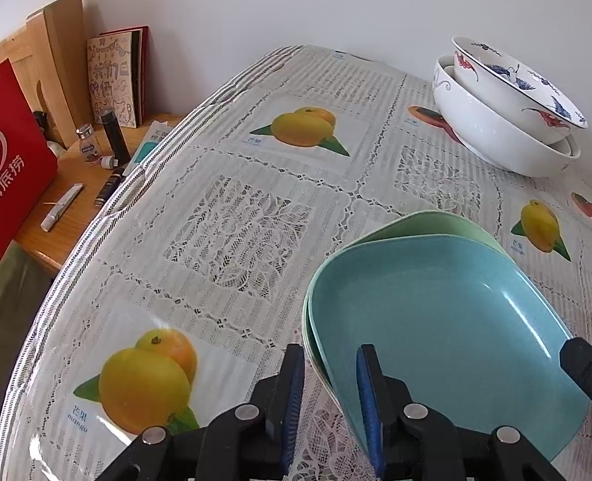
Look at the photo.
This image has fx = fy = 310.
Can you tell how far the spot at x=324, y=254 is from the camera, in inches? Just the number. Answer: 8
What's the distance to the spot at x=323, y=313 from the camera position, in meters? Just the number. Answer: 0.15
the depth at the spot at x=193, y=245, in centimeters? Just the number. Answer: 19
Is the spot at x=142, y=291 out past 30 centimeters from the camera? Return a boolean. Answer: False
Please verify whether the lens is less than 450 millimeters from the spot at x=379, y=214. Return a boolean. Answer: True
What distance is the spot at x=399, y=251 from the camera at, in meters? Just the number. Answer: 0.17
